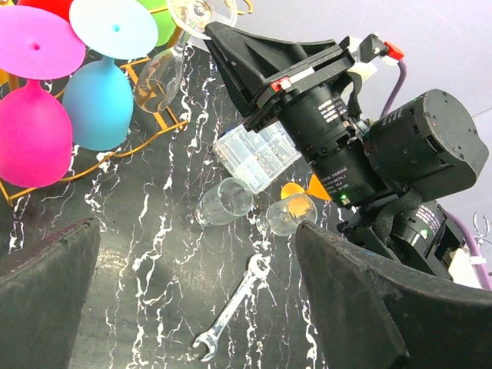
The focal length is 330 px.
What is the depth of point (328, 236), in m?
0.120
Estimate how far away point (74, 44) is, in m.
0.266
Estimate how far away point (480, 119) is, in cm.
86.6
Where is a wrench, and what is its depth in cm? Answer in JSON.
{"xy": [256, 273], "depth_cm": 64.4}
